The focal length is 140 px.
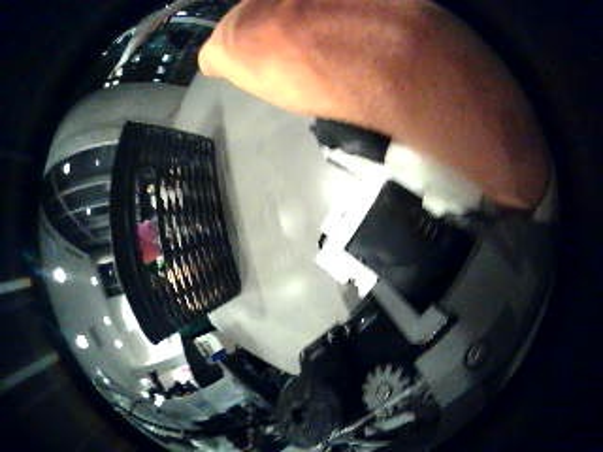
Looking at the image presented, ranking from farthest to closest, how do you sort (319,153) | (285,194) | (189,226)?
(189,226), (285,194), (319,153)

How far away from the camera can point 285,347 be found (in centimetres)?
14.8

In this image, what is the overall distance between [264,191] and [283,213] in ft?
0.100

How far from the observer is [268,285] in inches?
5.65

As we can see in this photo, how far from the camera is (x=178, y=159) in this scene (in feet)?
0.435

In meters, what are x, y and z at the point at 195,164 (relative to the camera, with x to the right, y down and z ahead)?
(-0.140, -0.077, 0.154)

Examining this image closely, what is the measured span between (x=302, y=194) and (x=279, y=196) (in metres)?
0.023

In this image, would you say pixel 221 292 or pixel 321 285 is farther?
pixel 221 292

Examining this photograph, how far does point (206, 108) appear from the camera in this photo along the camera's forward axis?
212mm

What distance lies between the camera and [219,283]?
6.10 inches

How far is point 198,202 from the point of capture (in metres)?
0.153

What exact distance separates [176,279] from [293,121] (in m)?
0.190

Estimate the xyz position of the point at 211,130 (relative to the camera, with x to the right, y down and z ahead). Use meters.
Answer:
(-0.151, -0.158, 0.191)

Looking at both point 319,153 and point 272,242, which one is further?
point 272,242

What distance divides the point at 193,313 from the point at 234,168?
17.9 cm

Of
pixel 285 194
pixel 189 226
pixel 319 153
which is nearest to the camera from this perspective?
pixel 319 153

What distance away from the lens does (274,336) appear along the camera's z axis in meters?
0.158

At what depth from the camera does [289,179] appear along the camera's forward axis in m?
0.109

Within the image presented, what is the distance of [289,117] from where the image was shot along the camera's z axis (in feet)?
0.330

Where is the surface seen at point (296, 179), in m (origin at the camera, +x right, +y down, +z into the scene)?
(-0.002, -0.032, 0.104)

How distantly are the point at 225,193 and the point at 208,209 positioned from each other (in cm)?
3.2

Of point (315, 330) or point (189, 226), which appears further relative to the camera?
point (189, 226)

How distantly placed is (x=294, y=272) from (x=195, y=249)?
11.9cm
